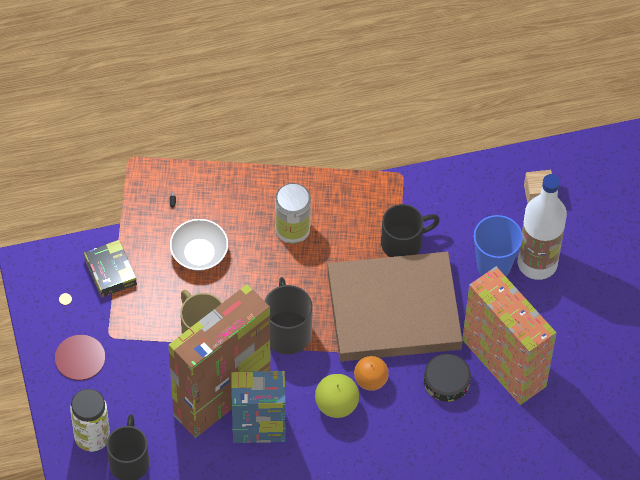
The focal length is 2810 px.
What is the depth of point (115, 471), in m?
5.047
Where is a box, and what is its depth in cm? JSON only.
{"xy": [394, 306], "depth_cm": 520.8}
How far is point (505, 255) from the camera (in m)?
5.296
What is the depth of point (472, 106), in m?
6.197
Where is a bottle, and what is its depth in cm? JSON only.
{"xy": [542, 232], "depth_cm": 512.2}
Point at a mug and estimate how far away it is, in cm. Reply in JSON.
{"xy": [289, 318], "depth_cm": 522.6}
